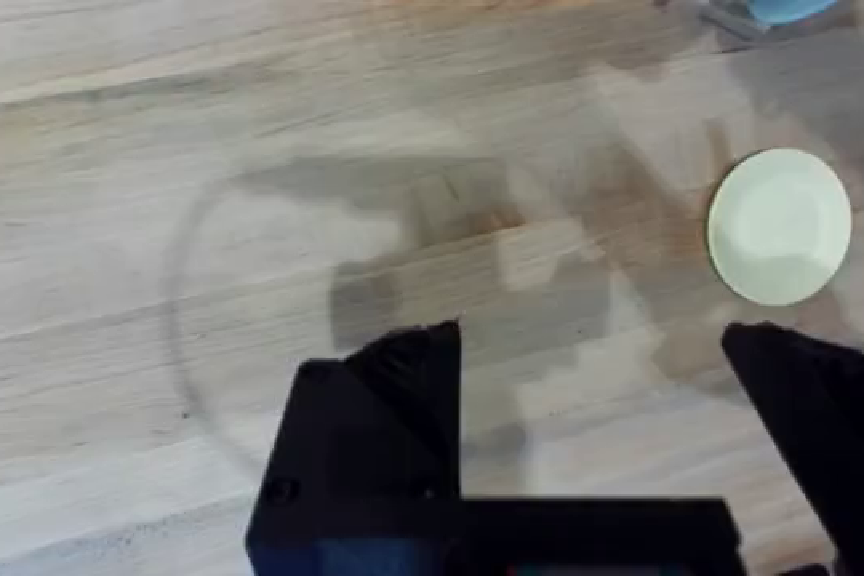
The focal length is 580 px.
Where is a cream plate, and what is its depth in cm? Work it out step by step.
Location: (780, 218)
Edges: (779, 149), (779, 304)
Size in the image = 304 - 149 = 155 px
True size ~ 11.4 cm
Depth = focal length * true size / size in the image = 580 * 11.4 / 155 = 42.7 cm
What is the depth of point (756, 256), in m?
0.431
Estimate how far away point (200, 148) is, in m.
0.370
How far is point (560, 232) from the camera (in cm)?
41.1
